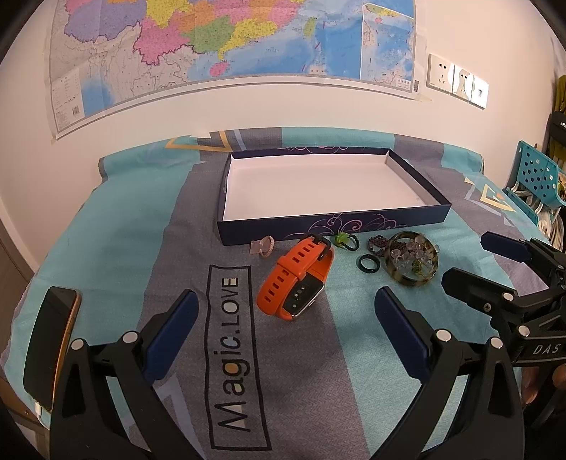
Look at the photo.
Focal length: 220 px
Prompt: What is the depth value of the orange watch at 296,278? Use inches.
Response: 5.2 inches

Prompt: Say the depth of point 349,373. Use inches.
Response: 5.1 inches

Prompt: closest to cam between point 435,340 and the cloth-covered table at 116,219?
Response: point 435,340

Prompt: How far off is point 205,63 from whoever took this picture? Use inches.
Response: 12.1 inches

Prompt: closer one? point 244,145 / point 356,239
Response: point 356,239

Prompt: Distance of the cloth-covered table at 116,219 relative to point 349,373? Use inches.
Response: 13.5 inches

Prompt: Point 196,77 is how far from the camera? Use inches.
Response: 12.7 inches

